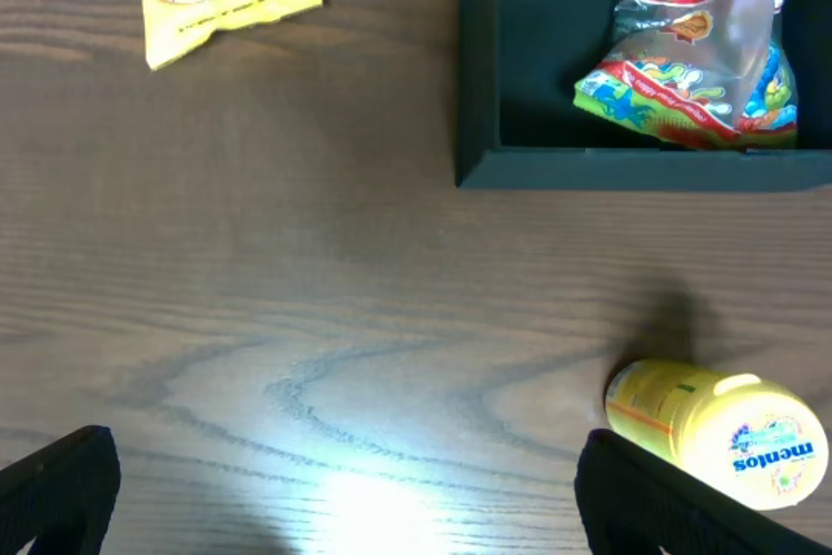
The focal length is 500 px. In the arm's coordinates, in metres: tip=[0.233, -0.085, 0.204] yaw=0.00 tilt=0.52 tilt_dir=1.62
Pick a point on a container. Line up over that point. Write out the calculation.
Container: at (720, 423)
Going straight down, the gripper lands at: (351, 353)
Gap right in the picture ≈ 0.157 m
Gap up in the picture ≈ -0.019 m
Picture right, in the arm's axes = (cos(yaw), sin(yaw)) = (cos(0.00), sin(0.00)) = (1.000, 0.000)
Picture up, in the arm's axes = (-sin(yaw), cos(yaw)) = (0.000, 1.000)
Move = gap right · picture right + gap up · picture up = 0.157 · (1.000, 0.000) + (-0.019) · (0.000, 1.000) = (0.157, -0.019) m
New position = tip + move = (0.233, -0.085) + (0.157, -0.019) = (0.390, -0.104) m
Length of the move = √(0.157² + (-0.019)²) = 0.158 m
Lined up before moving (within 0.02 m)? 0.158 ≥ 0.02, so no
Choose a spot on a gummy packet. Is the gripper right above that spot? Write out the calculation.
Gummy packet: at (689, 84)
Going straight down, the gripper lands at: (351, 353)
Gap right in the picture ≈ 0.176 m
Gap up in the picture ≈ 0.146 m
Picture right, in the arm's axes = (cos(yaw), sin(yaw)) = (cos(0.00), sin(0.00)) = (1.000, 0.000)
Picture up, in the arm's axes = (-sin(yaw), cos(yaw)) = (0.000, 1.000)
Move = gap right · picture right + gap up · picture up = 0.176 · (1.000, 0.000) + 0.146 · (0.000, 1.000) = (0.176, 0.146) m
New position = tip + move = (0.233, -0.085) + (0.176, 0.146) = (0.409, 0.061) m
Length of the move = √(0.176² + 0.146²) = 0.229 m
Lined up (within 0.02 m)? 0.229 ≥ 0.02, so no
